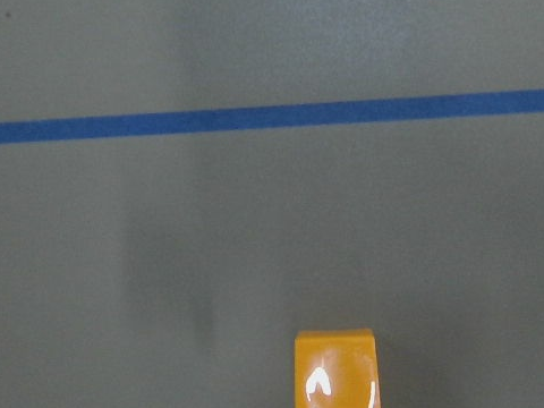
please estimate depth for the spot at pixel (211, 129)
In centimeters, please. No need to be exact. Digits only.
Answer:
24
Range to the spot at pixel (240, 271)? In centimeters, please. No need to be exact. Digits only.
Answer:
23
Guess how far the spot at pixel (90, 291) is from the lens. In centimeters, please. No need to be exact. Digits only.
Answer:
24
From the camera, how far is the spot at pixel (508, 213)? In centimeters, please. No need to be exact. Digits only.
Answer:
22
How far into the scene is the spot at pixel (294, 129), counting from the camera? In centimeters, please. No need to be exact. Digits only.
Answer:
23
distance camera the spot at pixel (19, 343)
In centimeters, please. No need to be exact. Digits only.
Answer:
24
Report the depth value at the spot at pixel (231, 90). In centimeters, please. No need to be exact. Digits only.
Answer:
24
